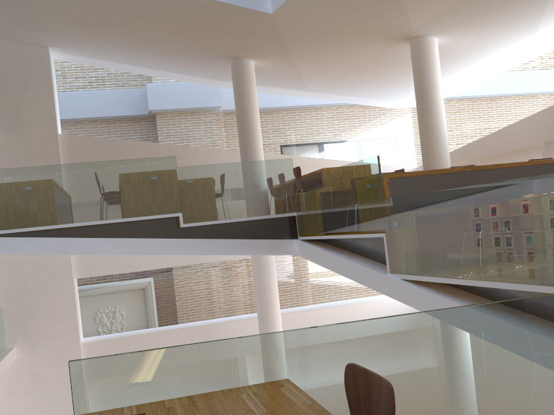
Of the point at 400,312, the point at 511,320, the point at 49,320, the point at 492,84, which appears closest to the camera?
the point at 511,320

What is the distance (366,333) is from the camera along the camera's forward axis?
2.42 meters

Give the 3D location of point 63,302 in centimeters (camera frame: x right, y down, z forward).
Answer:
(-409, 182, 1225)

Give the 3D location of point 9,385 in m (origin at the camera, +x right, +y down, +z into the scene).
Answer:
(-5.00, 3.34, 11.94)

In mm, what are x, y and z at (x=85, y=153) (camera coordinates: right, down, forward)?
(-3766, -1054, 12602)

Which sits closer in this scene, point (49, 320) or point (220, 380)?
point (220, 380)

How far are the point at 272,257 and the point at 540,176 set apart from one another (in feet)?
24.7

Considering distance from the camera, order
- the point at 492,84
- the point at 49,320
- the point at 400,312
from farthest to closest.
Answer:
the point at 400,312
the point at 49,320
the point at 492,84

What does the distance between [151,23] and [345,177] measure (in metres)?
4.73

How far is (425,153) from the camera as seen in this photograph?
989cm

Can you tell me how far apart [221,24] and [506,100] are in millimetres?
5095

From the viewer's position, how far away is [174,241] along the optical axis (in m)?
8.53

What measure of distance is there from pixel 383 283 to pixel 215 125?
7760mm

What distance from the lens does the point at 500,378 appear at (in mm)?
2503

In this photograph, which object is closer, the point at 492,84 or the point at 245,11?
the point at 245,11

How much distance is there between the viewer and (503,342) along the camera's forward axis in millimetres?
2511

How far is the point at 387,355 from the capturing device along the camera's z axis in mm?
2429

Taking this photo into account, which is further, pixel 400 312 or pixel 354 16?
pixel 400 312

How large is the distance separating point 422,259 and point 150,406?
4.13 m

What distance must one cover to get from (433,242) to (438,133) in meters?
4.51

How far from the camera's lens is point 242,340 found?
2342mm

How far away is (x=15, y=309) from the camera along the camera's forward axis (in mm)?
12035

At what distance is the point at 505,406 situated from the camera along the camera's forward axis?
250 cm
